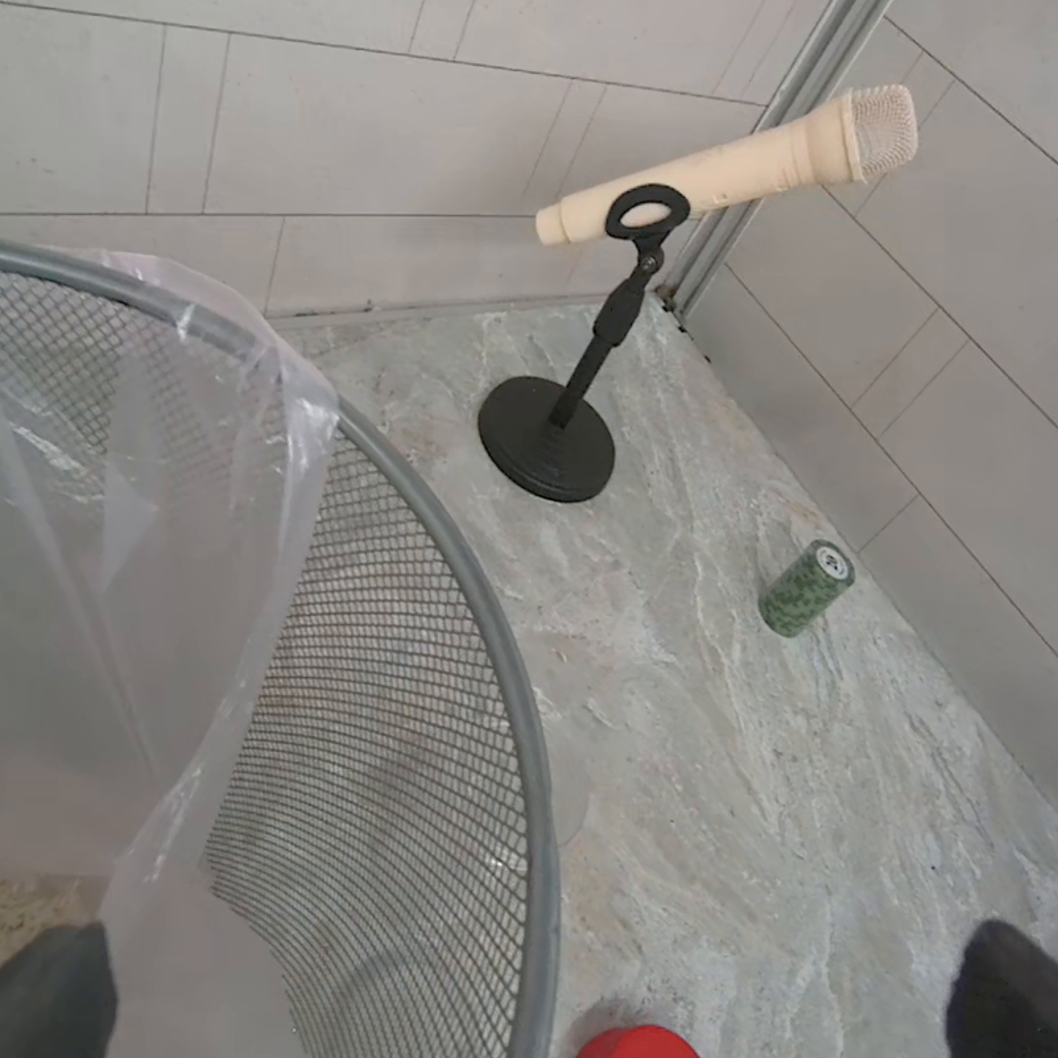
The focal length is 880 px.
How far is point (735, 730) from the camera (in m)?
0.591
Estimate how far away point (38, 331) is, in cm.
24.6
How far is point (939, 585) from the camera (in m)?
0.792
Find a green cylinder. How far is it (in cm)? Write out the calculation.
Location: (809, 589)
Edge pixels: (768, 626), (844, 550)
Size in pixels = √((844 - 768)² + (626 - 550)²) = 107 px
True size ≈ 7.7 cm
Depth = focal length × true size / size in pixels = 880 × 7.7 / 107 = 63.3 cm
